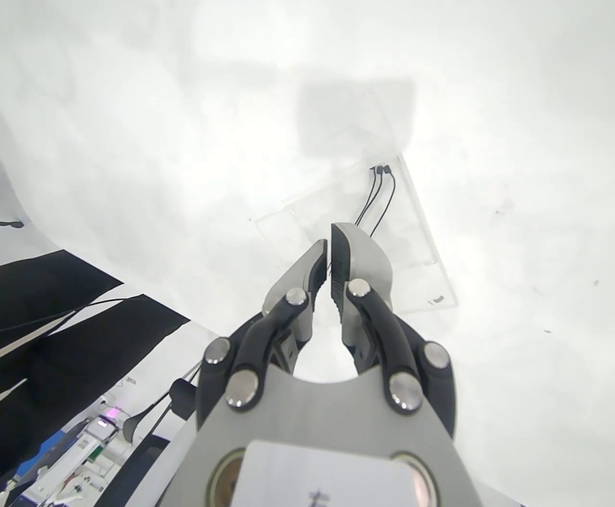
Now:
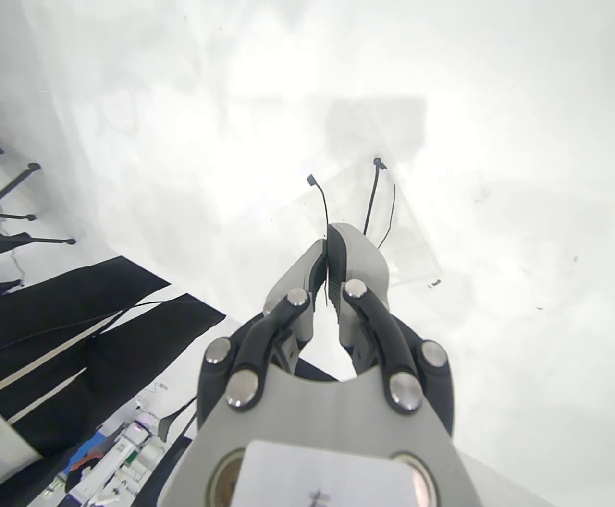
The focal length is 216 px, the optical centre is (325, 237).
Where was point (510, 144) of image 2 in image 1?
[544, 151]
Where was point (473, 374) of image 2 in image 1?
[465, 391]
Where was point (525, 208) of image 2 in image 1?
[549, 225]
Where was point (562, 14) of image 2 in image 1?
out of view
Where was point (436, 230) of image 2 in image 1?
[444, 244]
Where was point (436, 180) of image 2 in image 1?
[452, 187]
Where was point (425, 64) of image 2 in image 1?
[457, 40]
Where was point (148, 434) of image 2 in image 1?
[114, 428]
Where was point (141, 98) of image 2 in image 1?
[78, 56]
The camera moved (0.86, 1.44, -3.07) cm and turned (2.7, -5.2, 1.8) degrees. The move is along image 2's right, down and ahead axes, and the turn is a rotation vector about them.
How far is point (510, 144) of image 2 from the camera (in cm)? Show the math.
In image 1: (544, 151)
Lens distortion: small
Corrected for the turn = (544, 151) rotated by (-2.7, 5.2, -1.8) degrees = (580, 147)
Parallax in x = 580 - 510 = 70 px
Pixels from centre = 580 - 325 = 255 px
Depth = (focal length × move right - pixels from centre × move ahead) / parallax = (216 × 0.86 - 255 × (-3.07)) / 70 = (185.76 - (-782.85)) / 70 = 968.61 / 70 = 13.8 cm
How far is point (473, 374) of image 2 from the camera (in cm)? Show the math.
In image 1: (465, 391)
Lens distortion: small
Corrected for the turn = (465, 391) rotated by (-2.7, 5.2, -1.8) degrees = (506, 413)
Parallax in y = 413 - 374 = 39 px
Pixels from centre = 413 - 237 = 176 px
Depth = (focal length × move down - pixels from centre × move ahead) / parallax = (216 × 1.44 - 176 × (-3.07)) / 39 = (311.04 - (-540.32)) / 39 = 851.36 / 39 = 21.8 cm
